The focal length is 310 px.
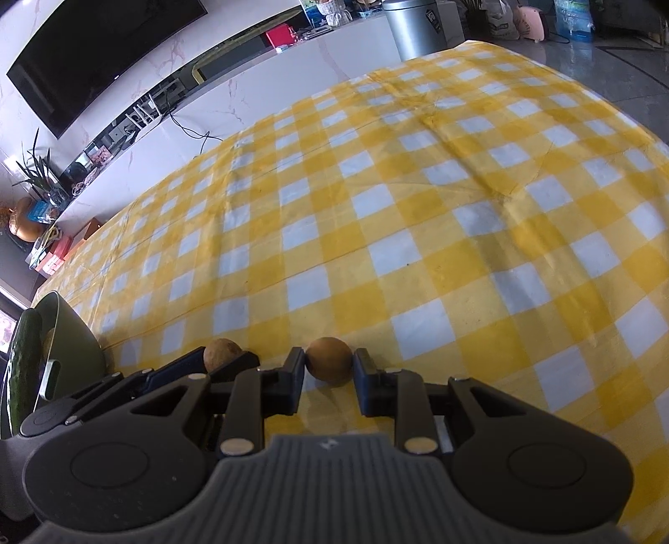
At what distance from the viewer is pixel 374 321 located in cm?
17.9

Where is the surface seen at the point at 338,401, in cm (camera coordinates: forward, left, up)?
(16.1, -0.5, -6.4)

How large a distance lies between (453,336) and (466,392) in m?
0.08

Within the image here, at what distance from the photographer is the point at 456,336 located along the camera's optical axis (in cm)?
15.3

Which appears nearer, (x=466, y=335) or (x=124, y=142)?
(x=466, y=335)

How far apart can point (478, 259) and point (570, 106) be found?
0.775 feet

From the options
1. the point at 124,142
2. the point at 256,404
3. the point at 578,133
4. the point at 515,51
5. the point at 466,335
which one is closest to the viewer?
the point at 256,404

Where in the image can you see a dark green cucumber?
(25, 364)

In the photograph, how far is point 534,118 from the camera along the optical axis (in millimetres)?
220

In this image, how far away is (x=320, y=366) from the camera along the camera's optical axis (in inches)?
5.59

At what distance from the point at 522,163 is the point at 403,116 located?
0.14 m

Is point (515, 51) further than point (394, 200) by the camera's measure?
Yes

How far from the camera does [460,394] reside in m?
0.08

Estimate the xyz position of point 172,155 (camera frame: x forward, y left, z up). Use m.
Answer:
(1.474, 0.861, 0.695)

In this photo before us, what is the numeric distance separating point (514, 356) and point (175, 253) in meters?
0.32

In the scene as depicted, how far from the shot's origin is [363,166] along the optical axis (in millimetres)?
262

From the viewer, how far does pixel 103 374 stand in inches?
9.42

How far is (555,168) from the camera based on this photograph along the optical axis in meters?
0.18
